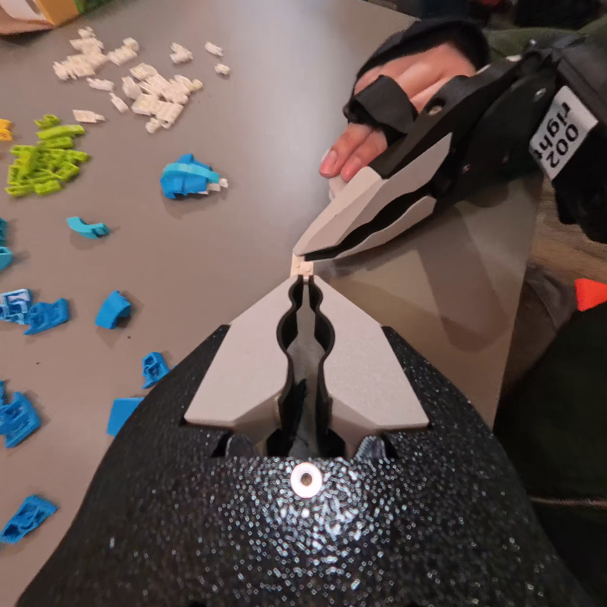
Operator: Which one is closer up, the surface at (398, 263) or the surface at (299, 146)? Use a full sentence.
Robot: Of the surface at (299, 146) and the surface at (398, 263), the one nearer the lens is the surface at (398, 263).
Operator: The surface at (98, 203) is how far from the camera? Use a full sentence.
Robot: Judging by eye, the surface at (98, 203) is 20 centimetres from the camera.
Operator: How far is the surface at (534, 150) from where the picture was taken? Use a full sentence.
Robot: In this image, the depth of the surface at (534, 150) is roughly 16 centimetres.
Operator: need distance the surface at (44, 424) to the surface at (34, 334)
Use a full sentence.
Robot: distance from the surface at (44, 424) to the surface at (34, 334) is roughly 6 centimetres
Operator: Camera distance of the surface at (44, 424)? Use a full sentence.
Robot: The surface at (44, 424) sits 14 centimetres from the camera.
